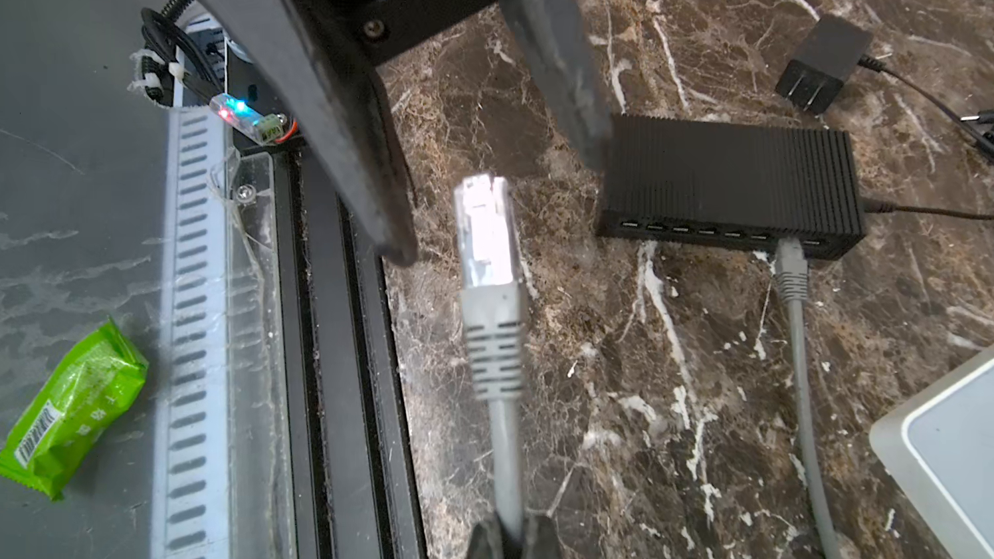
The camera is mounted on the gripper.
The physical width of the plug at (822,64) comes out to 3.5 cm.
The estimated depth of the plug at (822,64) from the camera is 28.1 cm.
